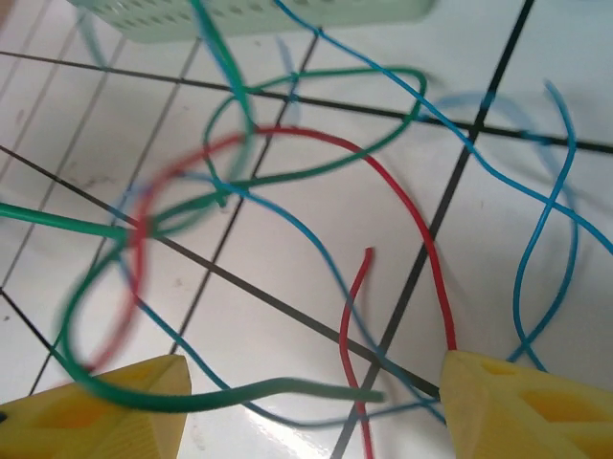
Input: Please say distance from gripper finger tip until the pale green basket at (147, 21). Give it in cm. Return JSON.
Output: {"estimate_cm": 26.5}
